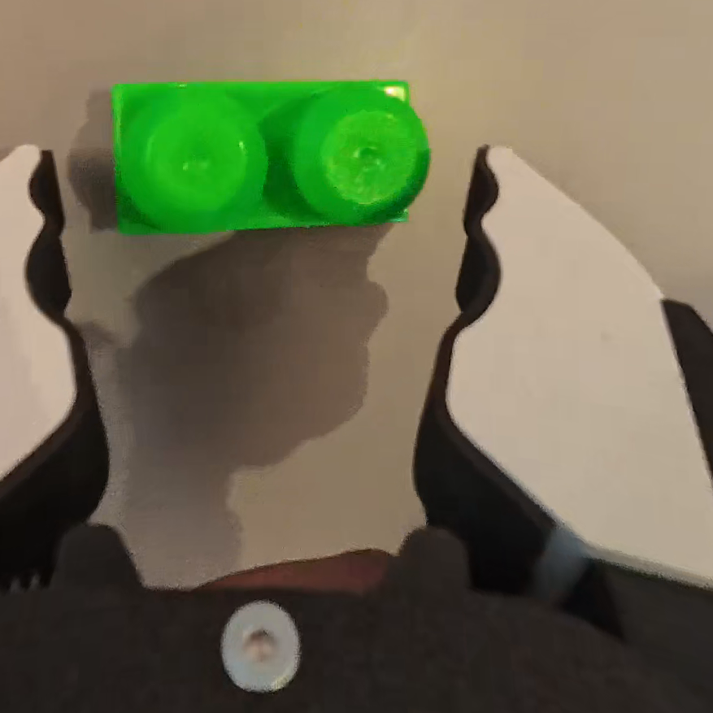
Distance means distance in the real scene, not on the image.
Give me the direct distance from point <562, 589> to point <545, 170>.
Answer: roughly 12.4 centimetres
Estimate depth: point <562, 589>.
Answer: roughly 7.3 centimetres
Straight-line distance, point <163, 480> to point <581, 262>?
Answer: roughly 11.6 centimetres
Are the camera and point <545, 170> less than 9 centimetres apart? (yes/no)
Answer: no
